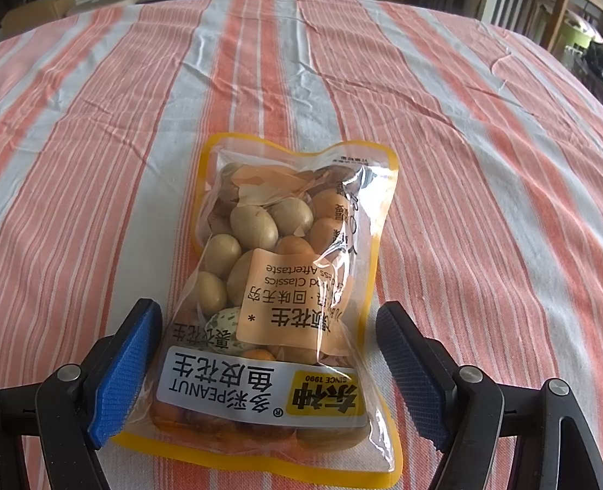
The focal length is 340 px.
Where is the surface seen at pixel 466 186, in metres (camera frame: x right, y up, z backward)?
(0.091, 0.030, -0.167)

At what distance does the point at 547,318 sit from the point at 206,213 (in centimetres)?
16.1

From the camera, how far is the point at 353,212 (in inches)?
4.74

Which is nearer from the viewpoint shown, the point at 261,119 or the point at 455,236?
the point at 455,236

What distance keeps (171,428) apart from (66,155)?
168mm

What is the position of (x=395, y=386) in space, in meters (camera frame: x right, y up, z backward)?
(0.034, -0.051, -0.109)

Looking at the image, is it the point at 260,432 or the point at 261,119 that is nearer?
the point at 260,432

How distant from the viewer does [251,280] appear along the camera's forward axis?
99 millimetres

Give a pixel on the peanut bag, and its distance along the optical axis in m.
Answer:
(291, 291), 0.097 m

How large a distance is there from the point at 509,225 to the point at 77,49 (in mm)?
400

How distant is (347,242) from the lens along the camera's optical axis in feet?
0.373

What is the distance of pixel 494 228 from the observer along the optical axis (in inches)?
6.00

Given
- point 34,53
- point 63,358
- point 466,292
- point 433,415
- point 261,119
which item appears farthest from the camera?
point 34,53

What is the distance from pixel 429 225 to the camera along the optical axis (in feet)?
0.492

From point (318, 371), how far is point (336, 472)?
3.9cm

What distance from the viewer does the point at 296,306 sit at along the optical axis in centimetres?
9.4

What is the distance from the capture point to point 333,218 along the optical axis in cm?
11.5

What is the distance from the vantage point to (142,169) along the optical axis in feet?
0.514
